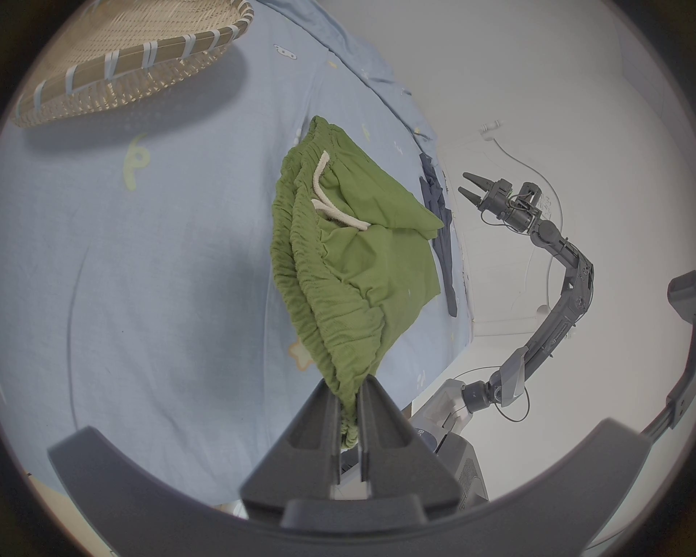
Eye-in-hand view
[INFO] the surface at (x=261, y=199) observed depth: 159 millimeters
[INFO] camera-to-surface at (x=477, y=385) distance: 417 millimeters
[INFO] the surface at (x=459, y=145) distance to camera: 1063 millimeters
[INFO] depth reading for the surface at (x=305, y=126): 212 millimeters
